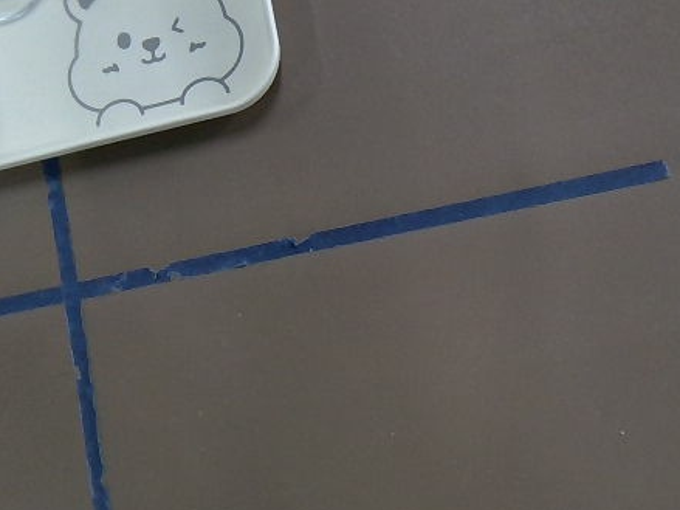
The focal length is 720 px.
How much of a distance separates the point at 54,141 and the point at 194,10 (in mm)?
108

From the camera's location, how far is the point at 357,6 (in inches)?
15.44

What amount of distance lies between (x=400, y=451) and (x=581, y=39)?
0.766ft

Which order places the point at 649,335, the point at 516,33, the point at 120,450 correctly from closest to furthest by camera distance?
the point at 649,335 < the point at 516,33 < the point at 120,450

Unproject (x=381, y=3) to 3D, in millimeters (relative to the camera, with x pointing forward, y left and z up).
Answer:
(389, -23, 136)

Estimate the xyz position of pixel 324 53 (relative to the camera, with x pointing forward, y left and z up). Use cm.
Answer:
(39.4, 0.8, 10.9)

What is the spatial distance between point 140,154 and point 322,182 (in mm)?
106

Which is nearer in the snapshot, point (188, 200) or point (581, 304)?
point (581, 304)

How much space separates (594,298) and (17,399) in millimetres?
318

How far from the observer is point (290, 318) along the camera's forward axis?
385 mm

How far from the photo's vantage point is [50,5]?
0.428 metres

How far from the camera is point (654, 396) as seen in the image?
0.343m

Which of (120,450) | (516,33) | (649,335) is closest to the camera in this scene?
(649,335)

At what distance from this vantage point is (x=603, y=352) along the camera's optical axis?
0.350 metres

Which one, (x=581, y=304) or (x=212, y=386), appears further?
(x=212, y=386)

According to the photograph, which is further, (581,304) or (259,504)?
(259,504)

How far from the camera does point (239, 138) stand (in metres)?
0.399

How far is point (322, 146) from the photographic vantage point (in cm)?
38.9

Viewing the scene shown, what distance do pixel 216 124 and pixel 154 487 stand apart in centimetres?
20.0

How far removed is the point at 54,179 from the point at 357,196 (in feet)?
0.570

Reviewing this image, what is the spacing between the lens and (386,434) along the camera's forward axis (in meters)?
0.369

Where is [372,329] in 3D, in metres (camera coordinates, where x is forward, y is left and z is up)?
(0.375, -0.017, -0.039)

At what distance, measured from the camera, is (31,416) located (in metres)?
0.410
